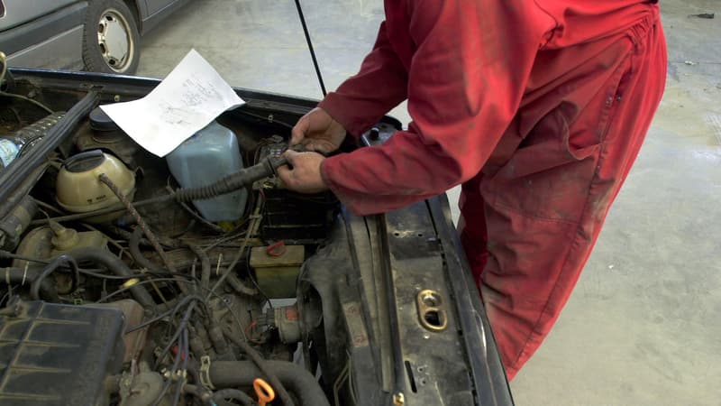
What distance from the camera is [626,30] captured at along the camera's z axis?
2.80ft

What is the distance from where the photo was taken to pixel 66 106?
1420 mm

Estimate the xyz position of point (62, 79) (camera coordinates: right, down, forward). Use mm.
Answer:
(-908, -375, 1438)

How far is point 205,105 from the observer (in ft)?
4.33

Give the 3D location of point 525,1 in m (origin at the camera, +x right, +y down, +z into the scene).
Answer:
(0.24, -0.30, 0.70)

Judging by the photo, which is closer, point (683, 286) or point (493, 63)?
point (493, 63)

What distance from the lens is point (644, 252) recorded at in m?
2.12

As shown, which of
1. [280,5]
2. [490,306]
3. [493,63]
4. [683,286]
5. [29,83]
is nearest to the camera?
[493,63]

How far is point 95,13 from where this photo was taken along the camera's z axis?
2.65m

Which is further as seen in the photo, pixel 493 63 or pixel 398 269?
pixel 398 269

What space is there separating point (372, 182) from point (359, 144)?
1.22 ft

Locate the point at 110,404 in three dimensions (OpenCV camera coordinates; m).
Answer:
(-0.38, 0.31, 0.72)

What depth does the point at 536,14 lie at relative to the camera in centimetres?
71

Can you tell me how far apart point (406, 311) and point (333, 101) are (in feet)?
1.96

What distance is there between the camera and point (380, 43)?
1.19 meters

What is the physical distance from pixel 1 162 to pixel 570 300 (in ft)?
6.35

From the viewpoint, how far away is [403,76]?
118cm

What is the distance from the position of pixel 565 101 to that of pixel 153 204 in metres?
0.97

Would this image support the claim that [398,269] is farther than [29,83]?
No

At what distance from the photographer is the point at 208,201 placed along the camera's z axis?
1247 millimetres

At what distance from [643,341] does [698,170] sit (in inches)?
52.9

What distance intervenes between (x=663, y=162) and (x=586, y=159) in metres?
2.13

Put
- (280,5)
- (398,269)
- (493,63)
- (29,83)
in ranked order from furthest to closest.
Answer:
(280,5), (29,83), (398,269), (493,63)
